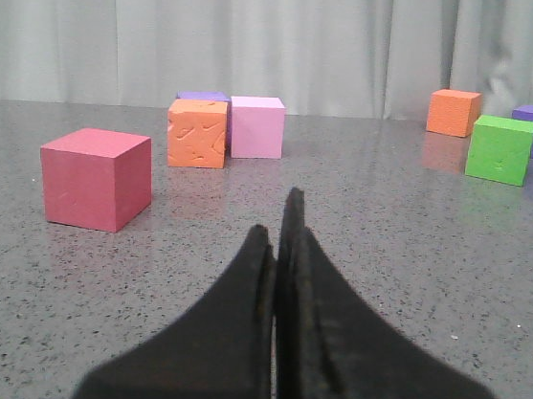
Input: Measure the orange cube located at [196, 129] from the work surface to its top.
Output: Approx. 0.063 m
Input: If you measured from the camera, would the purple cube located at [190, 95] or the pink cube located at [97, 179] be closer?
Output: The pink cube
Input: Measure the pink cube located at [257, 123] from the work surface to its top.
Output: Approx. 0.062 m
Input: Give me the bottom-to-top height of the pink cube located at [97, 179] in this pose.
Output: Approx. 0.062 m
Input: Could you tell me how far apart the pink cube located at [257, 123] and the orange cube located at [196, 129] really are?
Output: Approx. 0.077 m
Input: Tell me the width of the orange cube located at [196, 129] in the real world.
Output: Approx. 0.060 m
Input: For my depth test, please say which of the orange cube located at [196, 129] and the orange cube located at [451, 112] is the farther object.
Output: The orange cube located at [451, 112]
